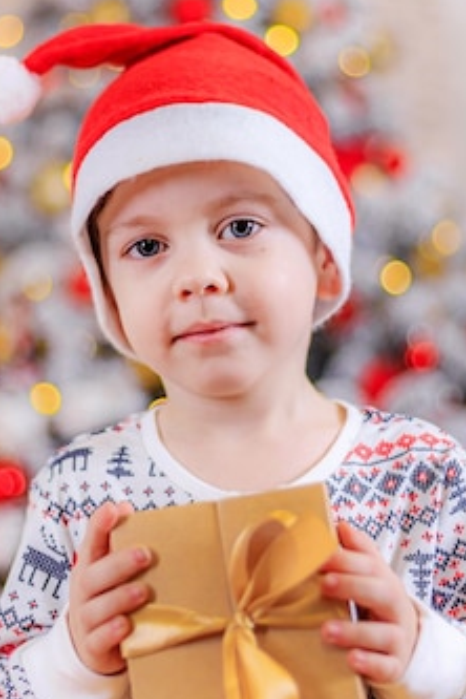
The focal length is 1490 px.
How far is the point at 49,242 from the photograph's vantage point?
264cm

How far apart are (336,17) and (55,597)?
6.21ft

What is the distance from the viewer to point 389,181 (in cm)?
270

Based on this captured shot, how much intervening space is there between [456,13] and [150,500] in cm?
282

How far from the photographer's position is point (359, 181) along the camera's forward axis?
267cm

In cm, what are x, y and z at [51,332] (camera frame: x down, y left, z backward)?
(-3, 30, -245)

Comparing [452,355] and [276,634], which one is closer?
[276,634]

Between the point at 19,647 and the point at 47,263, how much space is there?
60.2 inches

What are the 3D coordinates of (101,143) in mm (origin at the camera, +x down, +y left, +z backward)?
(-148, 94, -1060)

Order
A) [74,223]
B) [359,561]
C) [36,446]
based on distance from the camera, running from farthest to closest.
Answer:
[36,446]
[74,223]
[359,561]

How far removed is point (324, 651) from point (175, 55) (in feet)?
1.44

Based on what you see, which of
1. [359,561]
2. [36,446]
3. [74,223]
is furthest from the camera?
[36,446]

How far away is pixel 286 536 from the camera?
3.01ft

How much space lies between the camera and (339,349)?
264 centimetres

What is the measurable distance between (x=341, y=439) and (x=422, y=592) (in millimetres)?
120

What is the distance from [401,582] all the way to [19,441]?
1.45 m

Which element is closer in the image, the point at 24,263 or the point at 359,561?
the point at 359,561

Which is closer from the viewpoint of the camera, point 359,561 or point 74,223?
point 359,561

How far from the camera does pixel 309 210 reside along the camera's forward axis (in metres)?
1.06

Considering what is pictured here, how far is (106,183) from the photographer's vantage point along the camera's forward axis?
105cm

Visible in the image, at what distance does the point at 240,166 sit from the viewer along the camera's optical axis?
1.03 meters

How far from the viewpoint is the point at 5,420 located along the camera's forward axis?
2.36 m

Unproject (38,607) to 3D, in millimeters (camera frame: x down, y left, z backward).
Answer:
(182, 137, -1059)
